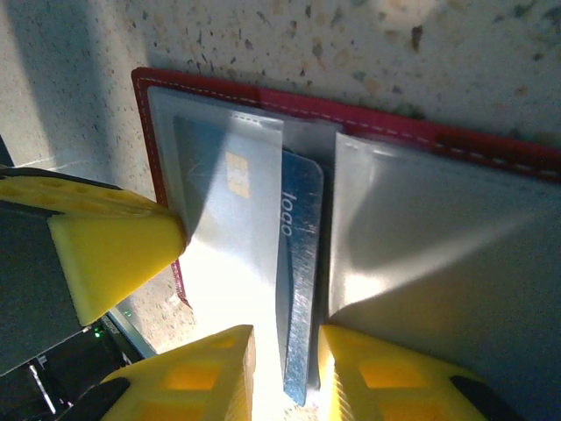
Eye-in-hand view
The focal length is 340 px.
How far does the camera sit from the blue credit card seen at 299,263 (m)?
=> 0.087
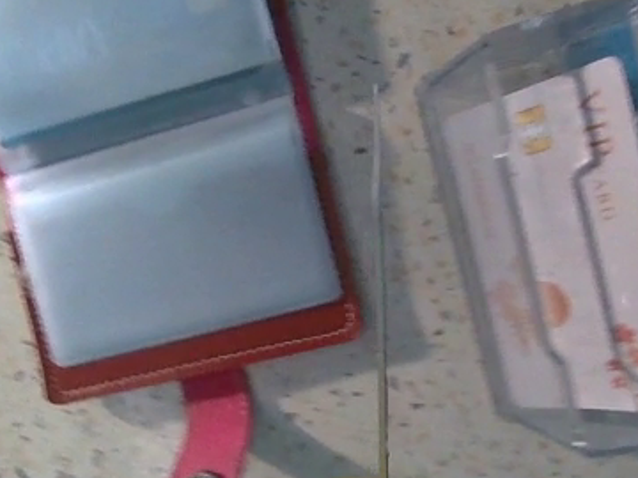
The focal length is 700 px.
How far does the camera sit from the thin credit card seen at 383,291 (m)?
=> 0.210
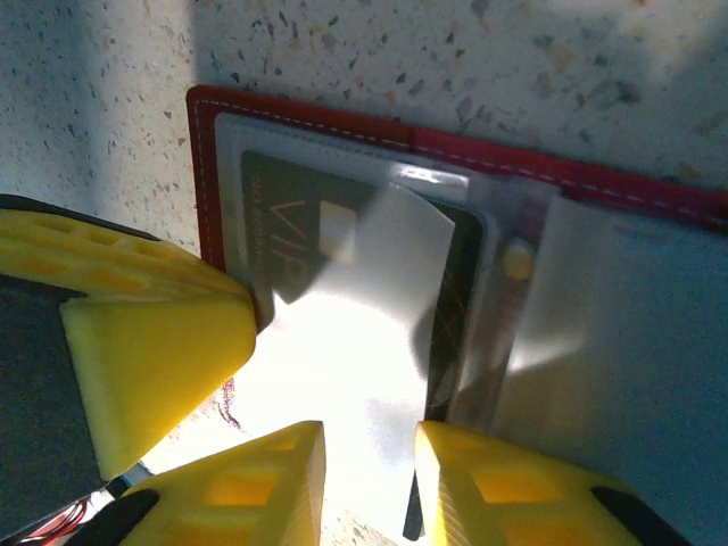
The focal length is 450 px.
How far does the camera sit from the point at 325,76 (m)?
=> 0.083
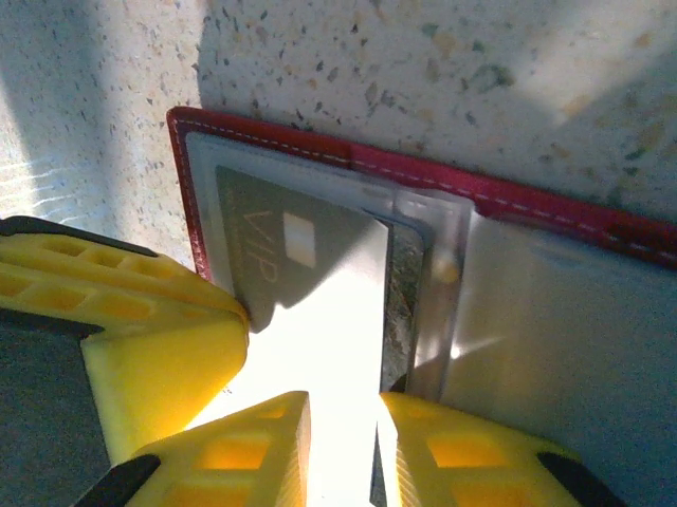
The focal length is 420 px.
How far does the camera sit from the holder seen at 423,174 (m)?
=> 0.065
